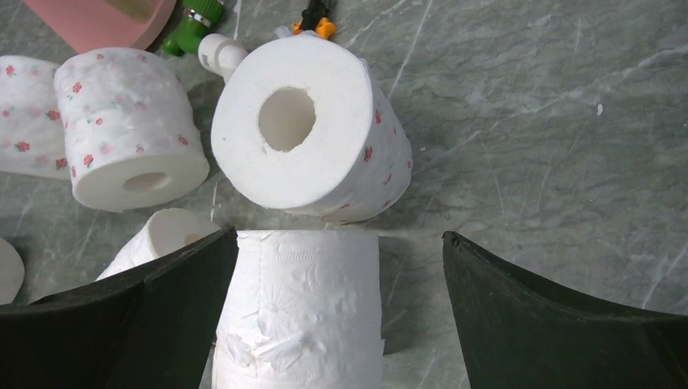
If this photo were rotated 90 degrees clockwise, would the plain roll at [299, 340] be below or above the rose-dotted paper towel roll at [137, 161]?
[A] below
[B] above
[A]
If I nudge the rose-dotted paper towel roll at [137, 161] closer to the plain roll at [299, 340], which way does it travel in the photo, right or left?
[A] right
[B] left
[A]
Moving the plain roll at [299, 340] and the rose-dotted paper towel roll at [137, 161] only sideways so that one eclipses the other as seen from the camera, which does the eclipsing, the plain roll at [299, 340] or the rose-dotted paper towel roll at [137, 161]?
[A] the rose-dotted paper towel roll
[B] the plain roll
[B]
